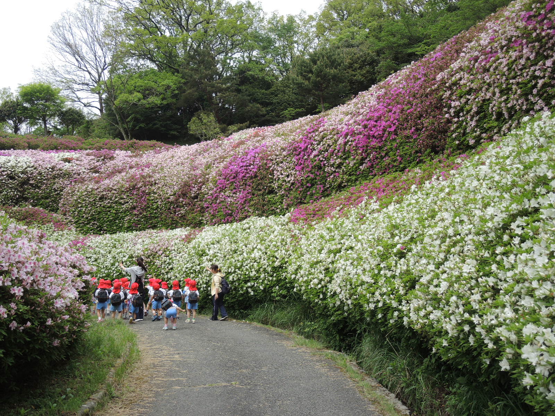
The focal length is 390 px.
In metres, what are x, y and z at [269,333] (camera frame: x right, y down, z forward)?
(-0.16, 2.45, 7.66)

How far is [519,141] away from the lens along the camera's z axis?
15.5 feet

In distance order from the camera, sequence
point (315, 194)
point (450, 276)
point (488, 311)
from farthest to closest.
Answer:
point (315, 194), point (450, 276), point (488, 311)

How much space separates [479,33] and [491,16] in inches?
18.5

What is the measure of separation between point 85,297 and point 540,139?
284 inches

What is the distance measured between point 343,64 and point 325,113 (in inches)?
725

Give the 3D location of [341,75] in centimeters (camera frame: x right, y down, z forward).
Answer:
(484, -1001, 2975)

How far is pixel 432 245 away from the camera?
4227mm

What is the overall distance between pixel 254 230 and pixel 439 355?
7.28 metres

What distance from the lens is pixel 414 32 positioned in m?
29.7

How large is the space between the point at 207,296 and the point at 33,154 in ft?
60.9

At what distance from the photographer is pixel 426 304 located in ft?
12.5

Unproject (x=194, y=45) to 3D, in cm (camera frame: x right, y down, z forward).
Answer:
(-838, -1628, 3950)

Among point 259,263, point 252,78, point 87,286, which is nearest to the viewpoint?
point 87,286

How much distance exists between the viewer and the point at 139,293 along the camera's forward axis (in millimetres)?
10500

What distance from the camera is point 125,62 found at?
37.1 meters

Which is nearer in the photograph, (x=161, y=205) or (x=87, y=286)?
(x=87, y=286)

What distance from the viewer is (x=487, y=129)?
728cm

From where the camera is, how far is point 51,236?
16953 millimetres

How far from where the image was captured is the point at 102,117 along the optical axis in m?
39.2

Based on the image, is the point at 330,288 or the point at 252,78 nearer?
the point at 330,288

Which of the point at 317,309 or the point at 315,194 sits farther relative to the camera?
the point at 315,194

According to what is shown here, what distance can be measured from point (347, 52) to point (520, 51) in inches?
1150
